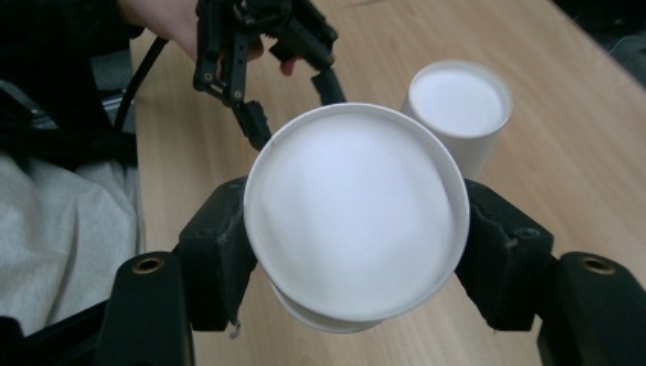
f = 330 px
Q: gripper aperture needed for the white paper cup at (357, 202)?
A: 5 centimetres, roughly.
